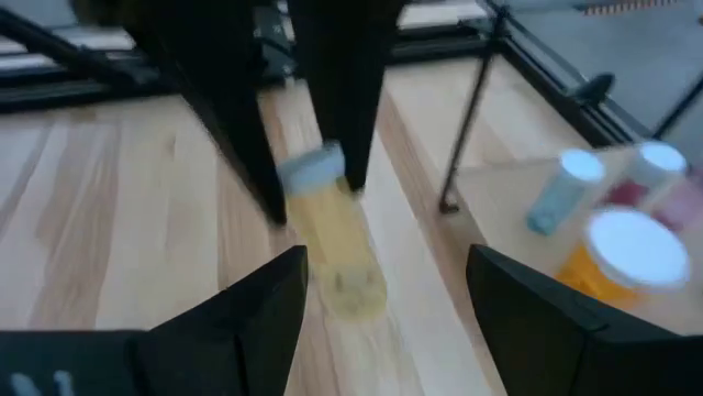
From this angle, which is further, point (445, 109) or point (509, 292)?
point (445, 109)

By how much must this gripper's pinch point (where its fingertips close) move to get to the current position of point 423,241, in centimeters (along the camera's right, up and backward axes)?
(4.9, -1.8, -20.2)

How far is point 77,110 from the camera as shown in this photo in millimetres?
419

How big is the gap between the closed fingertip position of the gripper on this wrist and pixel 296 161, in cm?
4.4

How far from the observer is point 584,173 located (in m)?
0.217

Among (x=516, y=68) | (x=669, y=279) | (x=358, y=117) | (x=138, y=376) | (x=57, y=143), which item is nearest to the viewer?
(x=138, y=376)

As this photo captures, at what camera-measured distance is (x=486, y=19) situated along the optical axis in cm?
54.8

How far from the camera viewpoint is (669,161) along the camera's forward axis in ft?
0.742

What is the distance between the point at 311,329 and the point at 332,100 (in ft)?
0.626

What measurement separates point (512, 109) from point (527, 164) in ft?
0.502

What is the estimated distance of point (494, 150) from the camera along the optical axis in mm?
387

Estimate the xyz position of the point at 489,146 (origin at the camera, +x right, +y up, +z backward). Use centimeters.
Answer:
(14.8, 5.9, -39.1)

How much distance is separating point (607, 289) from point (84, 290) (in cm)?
35.7

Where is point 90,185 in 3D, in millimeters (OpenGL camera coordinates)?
(-260, 14, -344)

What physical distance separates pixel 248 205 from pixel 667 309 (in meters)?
0.326

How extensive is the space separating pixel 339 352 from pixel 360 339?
0.017m

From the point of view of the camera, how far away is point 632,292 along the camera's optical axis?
6.90 inches

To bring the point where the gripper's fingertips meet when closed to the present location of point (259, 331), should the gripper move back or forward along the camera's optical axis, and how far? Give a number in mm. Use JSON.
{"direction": "back", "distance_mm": 41}

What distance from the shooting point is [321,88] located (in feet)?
0.412

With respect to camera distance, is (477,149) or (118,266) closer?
(118,266)

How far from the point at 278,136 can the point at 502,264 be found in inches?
13.42

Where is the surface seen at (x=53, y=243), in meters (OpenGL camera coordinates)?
(-0.260, -0.037, -0.302)

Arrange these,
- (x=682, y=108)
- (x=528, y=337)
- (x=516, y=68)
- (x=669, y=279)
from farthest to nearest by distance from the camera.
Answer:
1. (x=516, y=68)
2. (x=682, y=108)
3. (x=669, y=279)
4. (x=528, y=337)

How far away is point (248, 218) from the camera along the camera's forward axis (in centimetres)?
32.3

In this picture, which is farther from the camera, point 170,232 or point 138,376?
point 170,232

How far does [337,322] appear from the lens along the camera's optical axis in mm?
263

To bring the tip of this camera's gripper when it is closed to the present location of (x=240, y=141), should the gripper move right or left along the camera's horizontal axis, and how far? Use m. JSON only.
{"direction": "left", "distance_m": 0.042}
